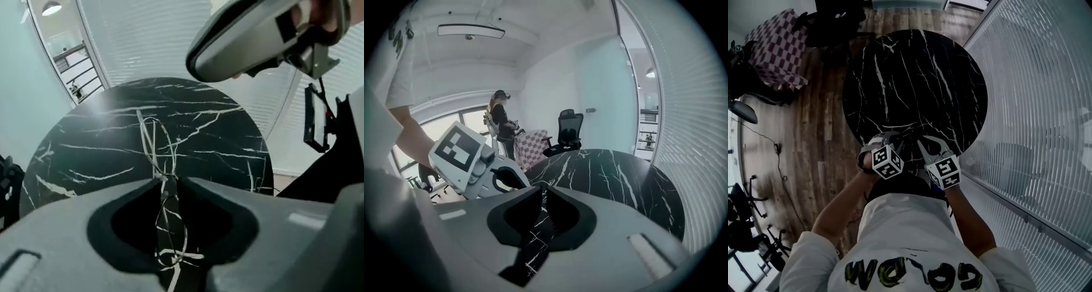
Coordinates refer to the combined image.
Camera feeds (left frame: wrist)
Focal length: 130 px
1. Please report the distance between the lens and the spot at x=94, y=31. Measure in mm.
446 mm
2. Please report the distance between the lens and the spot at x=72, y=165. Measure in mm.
300 mm
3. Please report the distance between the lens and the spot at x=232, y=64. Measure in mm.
66 mm
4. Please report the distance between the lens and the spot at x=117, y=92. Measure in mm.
516 mm
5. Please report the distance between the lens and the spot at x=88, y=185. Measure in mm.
268 mm
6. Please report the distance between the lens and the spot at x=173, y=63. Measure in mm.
525 mm
